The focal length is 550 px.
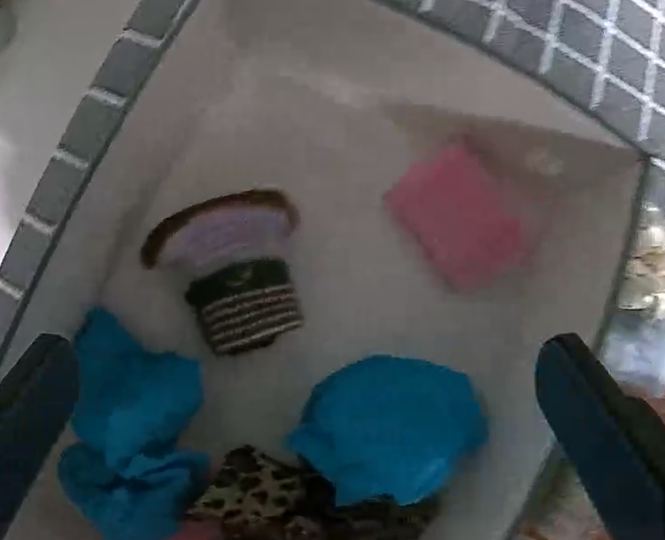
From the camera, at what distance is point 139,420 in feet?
0.700

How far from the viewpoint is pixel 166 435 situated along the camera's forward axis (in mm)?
221

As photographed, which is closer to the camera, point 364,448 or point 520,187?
point 364,448

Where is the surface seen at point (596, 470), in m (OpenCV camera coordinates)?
(0.046, 0.037, 0.084)

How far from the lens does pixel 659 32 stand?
1.048ft

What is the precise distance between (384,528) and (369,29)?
0.238 meters

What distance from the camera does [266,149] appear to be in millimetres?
284

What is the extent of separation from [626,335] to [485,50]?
0.548 feet

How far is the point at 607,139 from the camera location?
0.221 metres

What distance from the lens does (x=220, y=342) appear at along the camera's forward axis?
9.08 inches

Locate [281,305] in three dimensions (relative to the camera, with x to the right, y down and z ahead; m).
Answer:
(-0.022, 0.015, 0.232)

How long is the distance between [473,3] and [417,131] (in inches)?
4.00

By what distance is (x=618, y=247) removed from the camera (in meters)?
0.213

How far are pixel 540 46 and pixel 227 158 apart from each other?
0.686 ft

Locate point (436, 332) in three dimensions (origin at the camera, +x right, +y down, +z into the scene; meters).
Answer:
(0.056, 0.034, 0.290)

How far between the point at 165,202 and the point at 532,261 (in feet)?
0.668

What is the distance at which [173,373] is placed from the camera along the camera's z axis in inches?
9.07

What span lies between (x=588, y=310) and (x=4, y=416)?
0.215 m

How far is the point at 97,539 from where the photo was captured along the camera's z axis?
243 millimetres

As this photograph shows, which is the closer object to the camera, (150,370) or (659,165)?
(150,370)

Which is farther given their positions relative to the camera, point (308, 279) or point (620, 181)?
point (308, 279)
